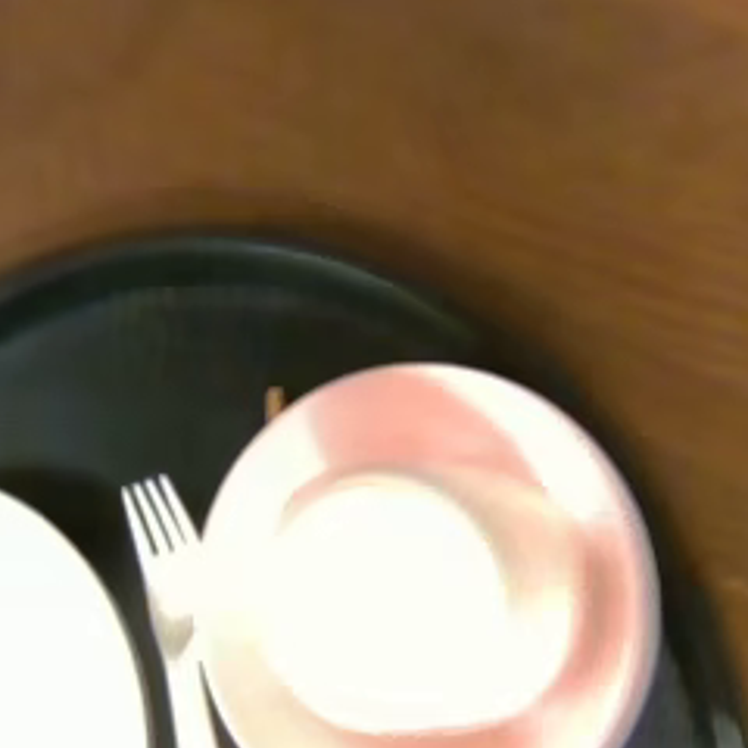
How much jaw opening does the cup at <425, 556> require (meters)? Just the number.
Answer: 0.076
